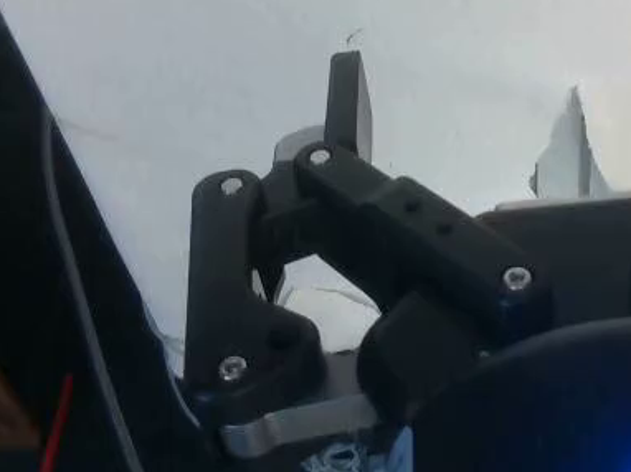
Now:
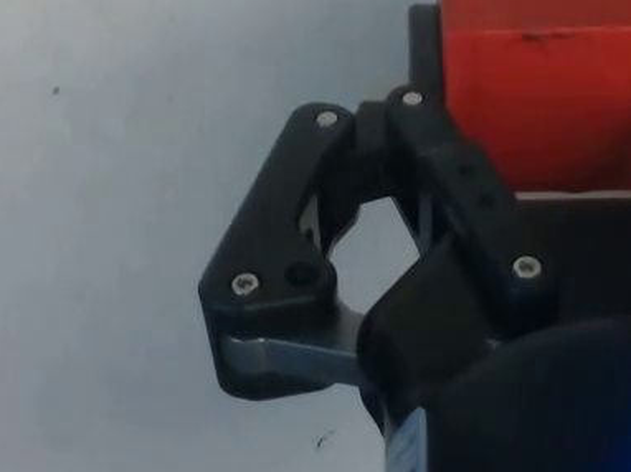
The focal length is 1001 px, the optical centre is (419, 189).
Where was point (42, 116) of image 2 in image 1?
out of view
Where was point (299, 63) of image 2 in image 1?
out of view
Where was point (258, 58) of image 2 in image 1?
out of view
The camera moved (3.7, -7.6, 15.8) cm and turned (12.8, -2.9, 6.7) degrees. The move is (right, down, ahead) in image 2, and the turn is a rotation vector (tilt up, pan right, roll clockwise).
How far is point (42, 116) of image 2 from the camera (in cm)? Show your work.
Match in image 1: out of view, so can't triangulate
Depth by eye ≈ 40.1 cm
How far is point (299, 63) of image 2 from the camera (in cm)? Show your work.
Match in image 1: out of view, so can't triangulate
Depth by eye ≈ 38.9 cm
